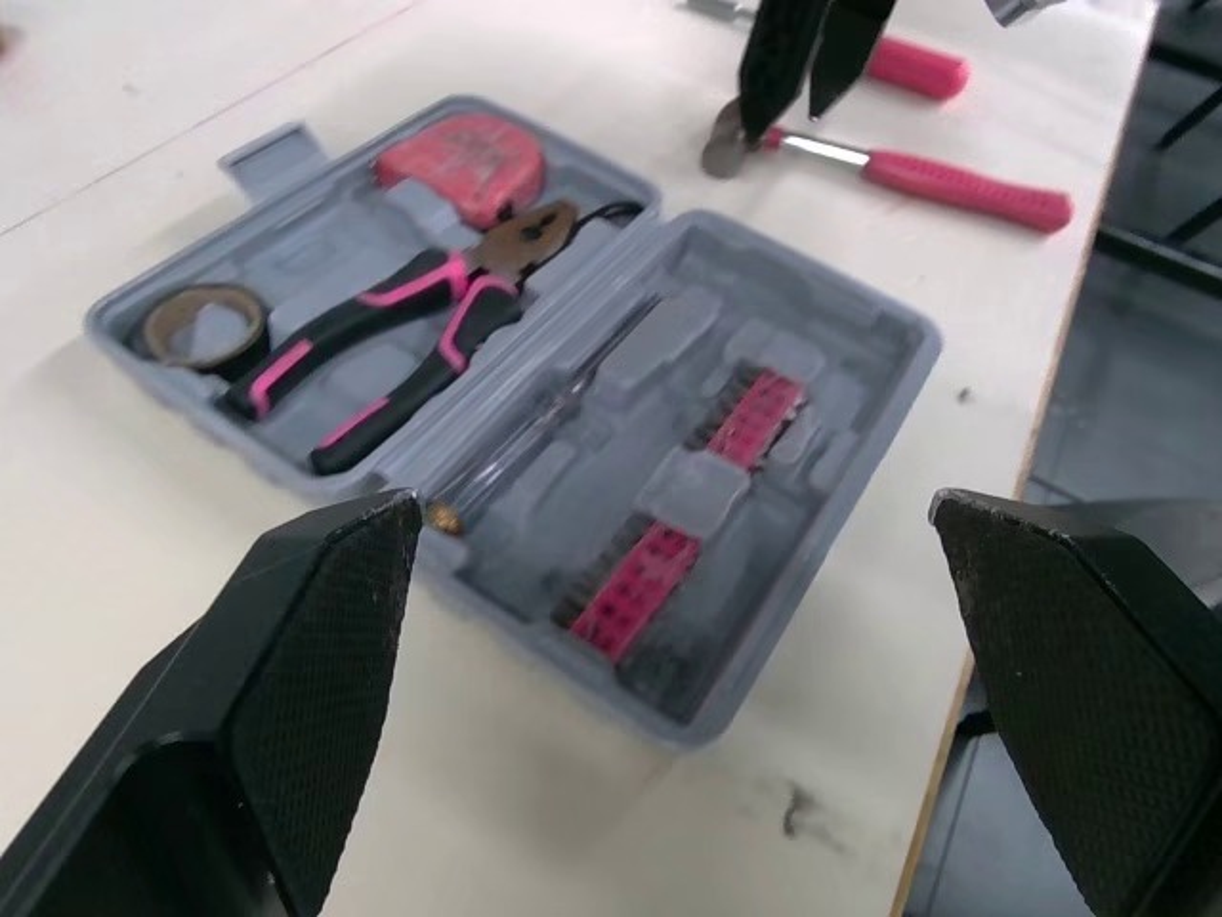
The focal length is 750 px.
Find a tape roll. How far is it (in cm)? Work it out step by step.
Location: (180, 314)
Edge pixels: (142, 333), (268, 333)
Span in pixels = 268 − 142 = 126 px
Real span ≈ 4.2 cm
Depth = focal length × real span ÷ span in pixels = 750 × 4.2 ÷ 126 = 25.0 cm
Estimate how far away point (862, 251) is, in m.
0.341
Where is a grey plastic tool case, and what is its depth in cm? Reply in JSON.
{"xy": [325, 234], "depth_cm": 29.4}
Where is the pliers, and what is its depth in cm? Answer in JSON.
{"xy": [478, 281], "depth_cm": 27.9}
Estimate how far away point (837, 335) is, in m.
0.292
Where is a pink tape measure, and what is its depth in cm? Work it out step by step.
Location: (478, 161)
Edge pixels: (410, 138), (537, 194)
Span in pixels = √((537 − 410)² + (194 − 138)²) = 139 px
Real span ≈ 6.1 cm
Depth = focal length × real span ÷ span in pixels = 750 × 6.1 ÷ 139 = 32.9 cm
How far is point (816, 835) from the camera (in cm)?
19.8
